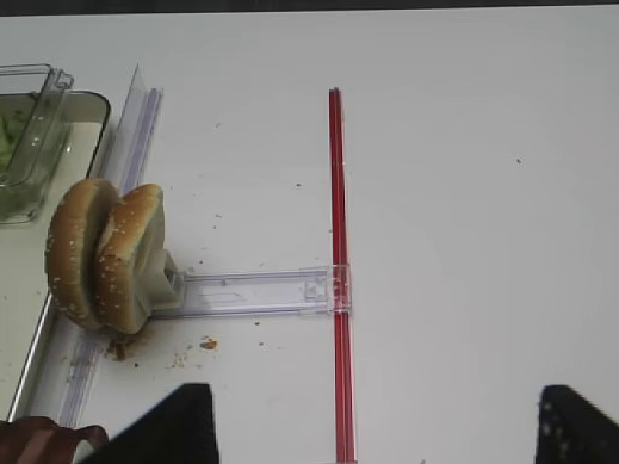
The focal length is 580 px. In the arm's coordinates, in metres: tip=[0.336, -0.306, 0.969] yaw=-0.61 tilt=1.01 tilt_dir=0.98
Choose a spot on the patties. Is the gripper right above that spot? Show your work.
Patties: pixel (29, 447)
Where the gripper would land: below the picture
Gap right in the picture ≈ -0.152 m
Gap up in the picture ≈ 0.043 m
Picture right, in the arm's axes = (cos(yaw), sin(yaw)) = (cos(-0.61), sin(-0.61)) = (0.820, -0.573)
Picture up, in the arm's axes = (-sin(yaw), cos(yaw)) = (0.573, 0.820)
Move = gap right × picture right + gap up × picture up = -0.152 × (0.820, -0.573) + 0.043 × (0.573, 0.820) = (-0.100, 0.122) m
New position = tip + move = (0.336, -0.306) + (-0.100, 0.122) = (0.236, -0.184) m
Distance to move = √((-0.100)² + 0.122²) = 0.158 m
Lined up (within 0.02 m)? 0.158 ≥ 0.02, so no
